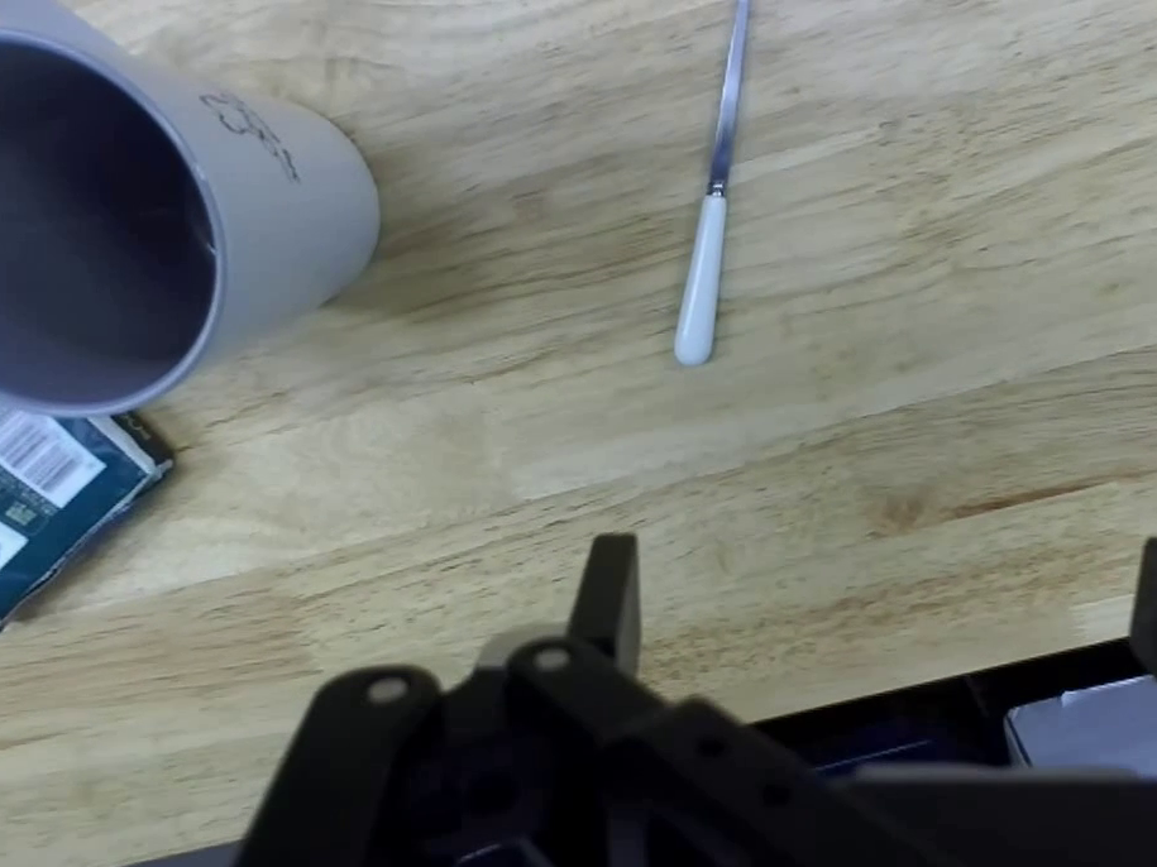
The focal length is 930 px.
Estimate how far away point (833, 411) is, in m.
0.353
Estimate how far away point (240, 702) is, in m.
0.391
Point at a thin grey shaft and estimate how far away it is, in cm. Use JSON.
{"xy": [717, 181], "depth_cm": 32.1}
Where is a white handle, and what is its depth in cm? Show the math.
Position in the image: (694, 333)
Edge pixels: (690, 366), (714, 196)
Size in the image = sqrt((714 - 690)**2 + (366 - 196)**2) = 172 px
Real size ~ 6.0 cm
Distance = focal length * real size / size in the image = 930 * 6.0 / 172 = 32.4 cm
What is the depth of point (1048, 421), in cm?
35.5
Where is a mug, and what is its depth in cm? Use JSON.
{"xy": [143, 204], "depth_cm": 29.6}
